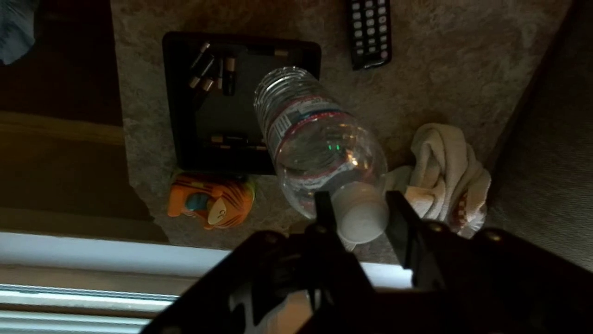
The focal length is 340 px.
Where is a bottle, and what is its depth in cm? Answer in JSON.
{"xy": [326, 152], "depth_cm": 19.1}
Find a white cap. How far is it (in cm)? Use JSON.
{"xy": [361, 210], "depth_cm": 15.8}
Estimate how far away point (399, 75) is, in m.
0.441
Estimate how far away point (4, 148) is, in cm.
87.6
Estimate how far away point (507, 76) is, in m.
0.450
